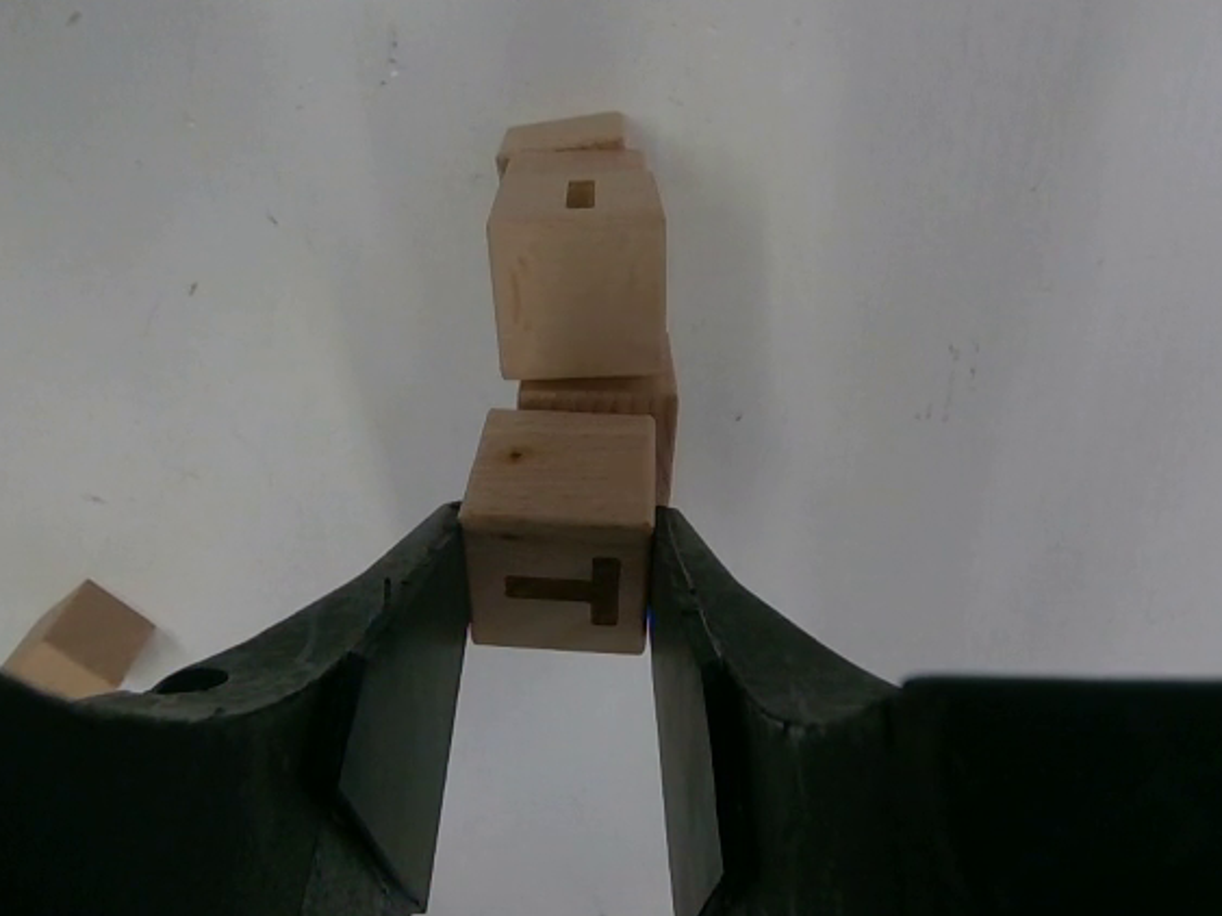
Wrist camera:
Reading the photo as a north-up map, which of the plain wooden block at (x=600, y=131) or the wood block at (x=556, y=517) would you reach first when walking in from its southern edge?
Answer:
the wood block
If they were exactly equal in size, which would fill more of the frame: the wood block at (x=556, y=517) or the plain wooden block at (x=600, y=131)?
Answer:
the wood block
